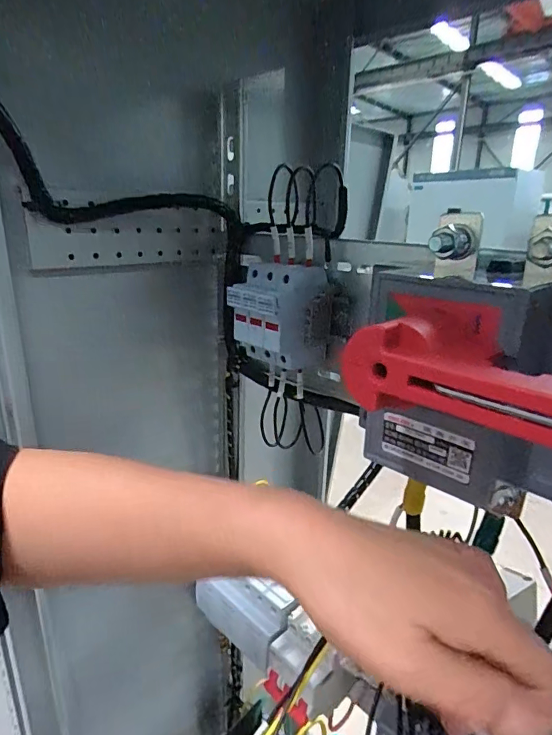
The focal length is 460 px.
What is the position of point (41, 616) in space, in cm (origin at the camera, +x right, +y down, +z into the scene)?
(-22.0, 23.2, 42.7)

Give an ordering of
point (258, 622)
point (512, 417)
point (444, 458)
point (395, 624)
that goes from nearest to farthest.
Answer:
point (512, 417) < point (395, 624) < point (444, 458) < point (258, 622)

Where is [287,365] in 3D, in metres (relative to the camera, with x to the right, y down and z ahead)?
(0.009, -0.002, 0.358)

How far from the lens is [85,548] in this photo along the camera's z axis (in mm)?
258

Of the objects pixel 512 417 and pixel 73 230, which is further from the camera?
pixel 73 230

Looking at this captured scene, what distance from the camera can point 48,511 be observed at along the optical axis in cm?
26.7

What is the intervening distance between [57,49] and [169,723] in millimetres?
708

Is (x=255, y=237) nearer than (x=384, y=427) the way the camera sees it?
No

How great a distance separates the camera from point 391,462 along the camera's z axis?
0.859 feet

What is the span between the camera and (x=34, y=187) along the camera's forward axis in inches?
12.40

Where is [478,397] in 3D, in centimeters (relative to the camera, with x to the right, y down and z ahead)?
(7.2, 1.0, 16.2)

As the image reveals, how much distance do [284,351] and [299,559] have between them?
167 millimetres

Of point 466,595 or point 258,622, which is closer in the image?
point 466,595

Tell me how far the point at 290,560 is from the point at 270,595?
0.807 ft

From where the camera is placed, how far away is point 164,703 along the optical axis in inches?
22.77

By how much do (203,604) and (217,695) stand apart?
9.56 inches

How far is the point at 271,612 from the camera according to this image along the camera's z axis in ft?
1.391

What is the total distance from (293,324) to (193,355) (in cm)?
18.0

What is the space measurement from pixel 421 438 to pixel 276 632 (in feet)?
0.906

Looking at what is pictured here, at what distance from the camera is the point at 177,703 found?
23.07 inches

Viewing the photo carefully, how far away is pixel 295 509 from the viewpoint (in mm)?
230

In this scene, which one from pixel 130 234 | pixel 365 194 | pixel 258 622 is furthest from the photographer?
pixel 365 194

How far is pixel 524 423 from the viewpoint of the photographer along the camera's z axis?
6.02 inches
